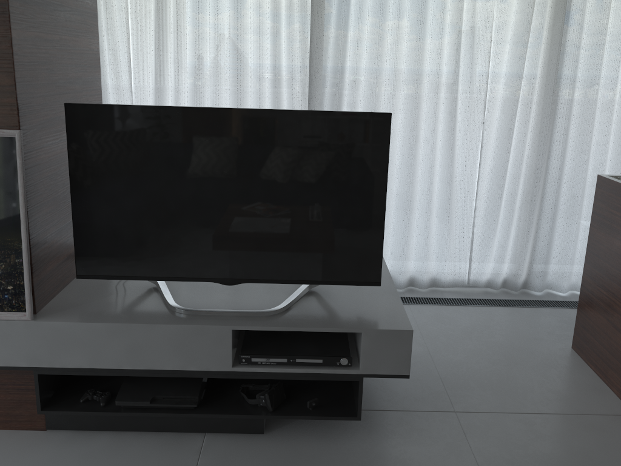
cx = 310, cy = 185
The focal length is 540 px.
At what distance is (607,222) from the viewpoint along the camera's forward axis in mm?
2602

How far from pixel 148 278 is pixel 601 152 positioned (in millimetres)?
2871

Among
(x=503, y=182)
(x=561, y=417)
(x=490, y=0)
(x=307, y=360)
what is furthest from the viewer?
(x=503, y=182)

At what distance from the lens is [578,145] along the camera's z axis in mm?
3410

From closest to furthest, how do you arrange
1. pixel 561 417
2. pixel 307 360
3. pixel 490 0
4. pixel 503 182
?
pixel 307 360
pixel 561 417
pixel 490 0
pixel 503 182

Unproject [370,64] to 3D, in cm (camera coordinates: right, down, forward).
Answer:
(37, -74, 329)

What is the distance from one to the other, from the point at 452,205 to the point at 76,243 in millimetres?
2297

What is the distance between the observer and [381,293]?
2317 millimetres

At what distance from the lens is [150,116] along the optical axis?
2.02 m

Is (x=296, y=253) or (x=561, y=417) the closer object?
(x=296, y=253)

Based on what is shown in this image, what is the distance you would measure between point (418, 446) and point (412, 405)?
0.26 meters

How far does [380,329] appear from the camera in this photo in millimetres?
2001

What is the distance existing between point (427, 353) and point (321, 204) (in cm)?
122

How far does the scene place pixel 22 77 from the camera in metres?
1.89

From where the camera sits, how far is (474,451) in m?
2.10

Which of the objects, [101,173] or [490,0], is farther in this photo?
[490,0]

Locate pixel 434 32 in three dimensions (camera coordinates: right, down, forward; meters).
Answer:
(0.76, -0.93, 3.27)

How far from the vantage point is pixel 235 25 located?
3.21m

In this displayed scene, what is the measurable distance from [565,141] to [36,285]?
10.0 ft

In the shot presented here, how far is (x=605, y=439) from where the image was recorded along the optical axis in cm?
219

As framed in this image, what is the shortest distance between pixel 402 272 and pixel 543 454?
1561 mm

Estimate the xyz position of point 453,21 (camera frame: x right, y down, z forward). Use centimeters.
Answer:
(86, -99, 323)

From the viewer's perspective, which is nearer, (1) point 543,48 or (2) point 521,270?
(1) point 543,48
